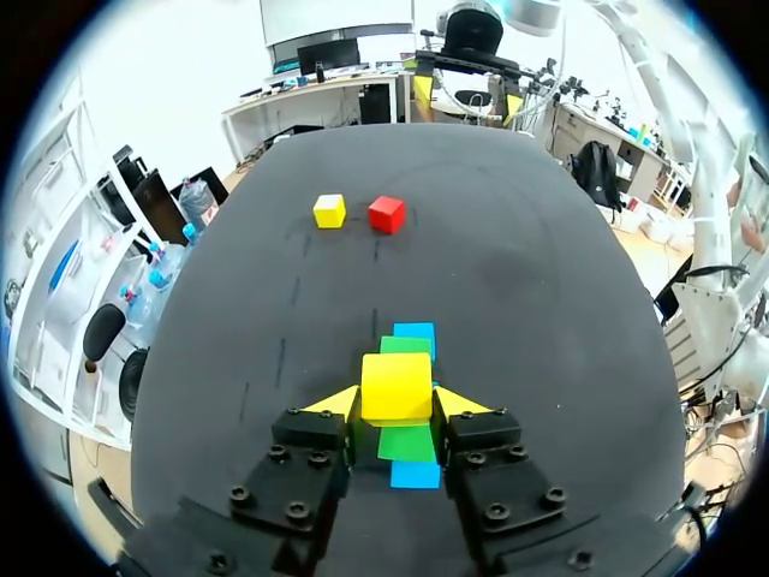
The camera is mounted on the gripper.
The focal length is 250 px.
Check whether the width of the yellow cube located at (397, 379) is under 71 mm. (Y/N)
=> Y
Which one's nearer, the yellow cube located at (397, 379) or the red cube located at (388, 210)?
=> the yellow cube
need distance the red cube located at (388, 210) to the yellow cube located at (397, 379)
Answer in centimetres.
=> 20.7 cm
